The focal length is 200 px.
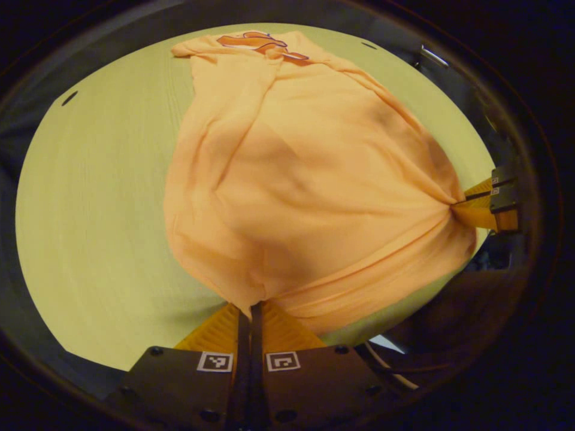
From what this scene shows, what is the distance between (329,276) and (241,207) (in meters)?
0.091

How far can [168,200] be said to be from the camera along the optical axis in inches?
4.96

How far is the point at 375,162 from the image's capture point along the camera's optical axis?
16.0cm

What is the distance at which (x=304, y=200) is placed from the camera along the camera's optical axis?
143 millimetres

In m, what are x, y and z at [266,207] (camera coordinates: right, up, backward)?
(-0.015, 0.007, -0.135)

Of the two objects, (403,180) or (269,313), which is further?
(403,180)

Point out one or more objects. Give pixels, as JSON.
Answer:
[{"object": "tabletop", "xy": [106, 209]}]

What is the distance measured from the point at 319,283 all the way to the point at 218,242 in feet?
0.280

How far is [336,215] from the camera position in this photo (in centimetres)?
14.7

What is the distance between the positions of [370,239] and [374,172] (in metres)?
0.067

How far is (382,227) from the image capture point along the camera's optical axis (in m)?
0.153

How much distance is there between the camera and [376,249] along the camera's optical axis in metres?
0.149

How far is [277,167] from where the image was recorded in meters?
0.140

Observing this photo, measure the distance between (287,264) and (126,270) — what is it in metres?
0.147

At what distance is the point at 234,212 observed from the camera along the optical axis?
13.1 cm

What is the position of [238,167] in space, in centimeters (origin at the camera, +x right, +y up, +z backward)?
(-3.6, 4.1, -13.6)
